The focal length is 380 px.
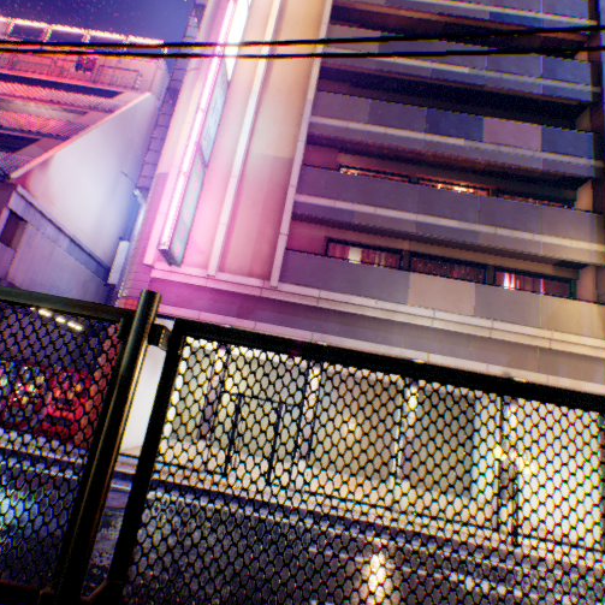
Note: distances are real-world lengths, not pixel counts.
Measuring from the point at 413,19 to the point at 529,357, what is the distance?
14.0 metres

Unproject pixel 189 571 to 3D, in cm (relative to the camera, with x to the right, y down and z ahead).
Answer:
(-148, 350, 485)

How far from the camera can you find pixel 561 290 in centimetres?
1442

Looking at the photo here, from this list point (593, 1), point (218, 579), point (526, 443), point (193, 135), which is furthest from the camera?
point (593, 1)

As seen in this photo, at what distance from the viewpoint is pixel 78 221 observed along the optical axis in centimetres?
1516

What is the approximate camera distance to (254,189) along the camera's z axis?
12928 mm

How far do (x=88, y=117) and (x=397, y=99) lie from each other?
1332cm

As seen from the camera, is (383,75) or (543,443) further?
(383,75)

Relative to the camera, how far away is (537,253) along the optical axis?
1287cm

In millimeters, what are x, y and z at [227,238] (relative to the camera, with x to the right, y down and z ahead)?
(-2469, -2065, 12366)

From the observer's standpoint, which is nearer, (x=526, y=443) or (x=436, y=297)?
(x=436, y=297)

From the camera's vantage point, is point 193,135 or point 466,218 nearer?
point 193,135

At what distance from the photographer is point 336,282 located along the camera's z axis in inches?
475

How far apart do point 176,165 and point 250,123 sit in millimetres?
2982

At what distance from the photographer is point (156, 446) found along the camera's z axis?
1.51 m

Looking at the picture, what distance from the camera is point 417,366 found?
1.69 meters

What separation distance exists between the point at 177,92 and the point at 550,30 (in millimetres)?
15138

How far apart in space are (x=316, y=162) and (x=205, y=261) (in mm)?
5991

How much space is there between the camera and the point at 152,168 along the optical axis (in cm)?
1517

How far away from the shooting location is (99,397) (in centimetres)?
1071

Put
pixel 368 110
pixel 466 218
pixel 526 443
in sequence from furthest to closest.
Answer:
pixel 526 443 > pixel 368 110 > pixel 466 218

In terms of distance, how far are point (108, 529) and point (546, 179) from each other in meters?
17.1

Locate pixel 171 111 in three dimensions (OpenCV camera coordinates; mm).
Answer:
(-5655, -8161, 16128)
